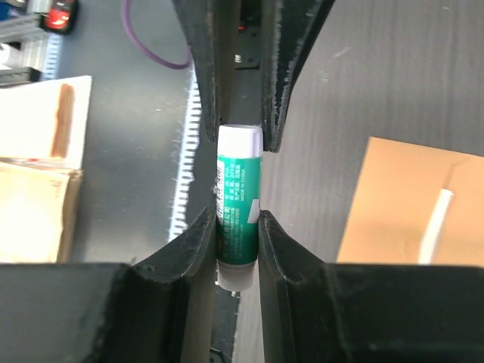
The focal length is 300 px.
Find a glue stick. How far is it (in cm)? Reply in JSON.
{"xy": [239, 149], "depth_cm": 11.9}
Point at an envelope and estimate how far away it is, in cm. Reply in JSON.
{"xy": [404, 177], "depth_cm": 34.9}
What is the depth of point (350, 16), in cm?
39.5
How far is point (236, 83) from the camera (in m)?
0.45
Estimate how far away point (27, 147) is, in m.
0.56
